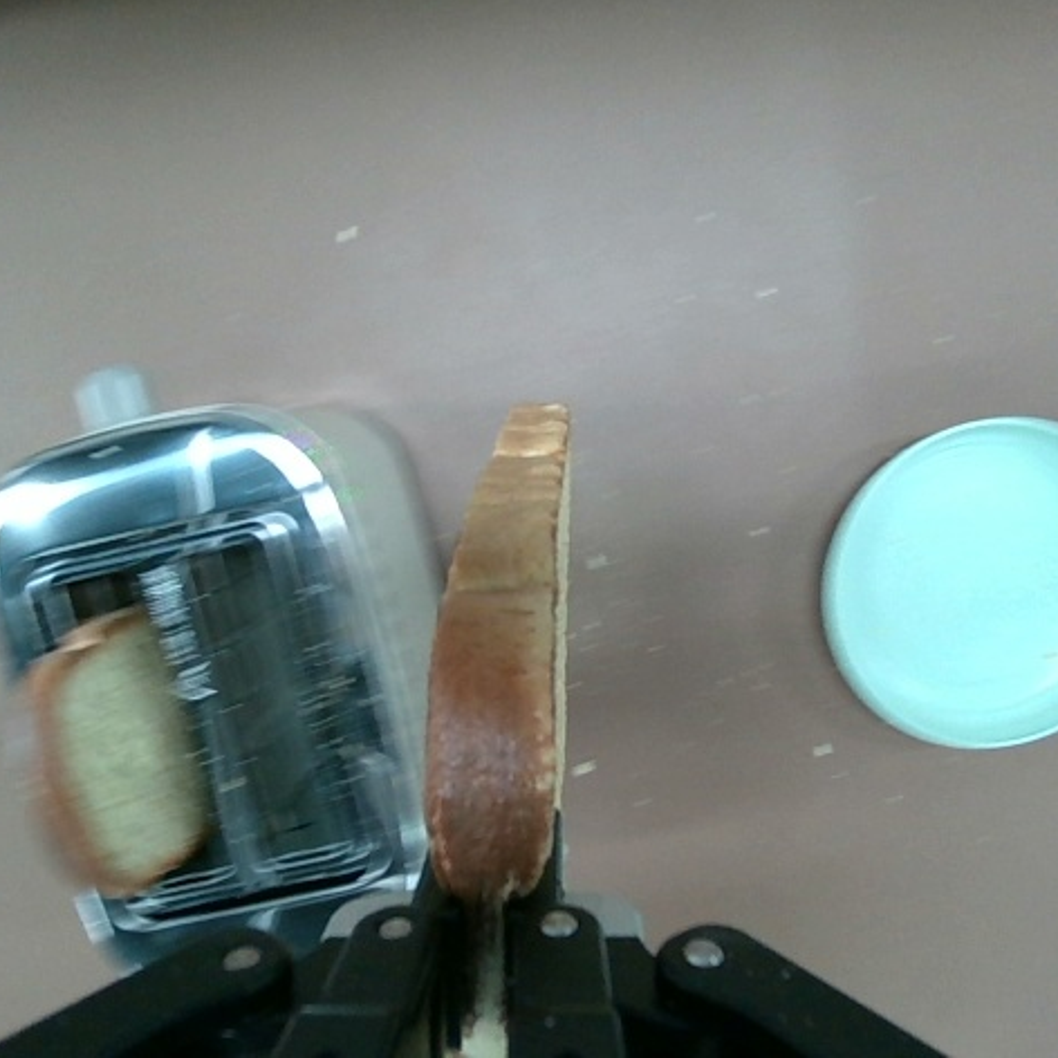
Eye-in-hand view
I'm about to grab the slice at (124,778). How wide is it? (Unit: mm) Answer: A gripper closing on the slice at (124,778) needs an opening of about 63 mm.
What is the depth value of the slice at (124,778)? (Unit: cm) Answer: The range from the camera to the slice at (124,778) is 33.7 cm.
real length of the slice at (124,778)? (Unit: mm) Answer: The actual length of the slice at (124,778) is close to 105 mm.
